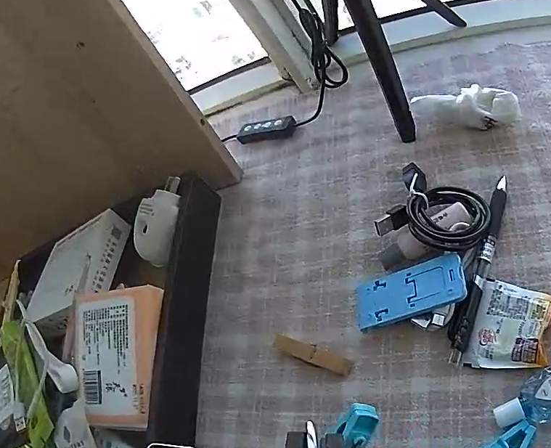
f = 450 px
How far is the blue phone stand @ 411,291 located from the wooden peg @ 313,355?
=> 8.1 centimeters
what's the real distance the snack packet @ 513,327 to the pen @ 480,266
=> 4.9 centimeters
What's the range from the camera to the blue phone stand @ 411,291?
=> 28.1 centimeters
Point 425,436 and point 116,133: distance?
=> 38.8 centimeters
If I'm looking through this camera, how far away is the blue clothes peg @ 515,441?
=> 20.7 centimeters
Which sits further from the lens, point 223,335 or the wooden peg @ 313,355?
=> point 223,335
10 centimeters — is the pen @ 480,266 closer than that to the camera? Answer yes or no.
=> no
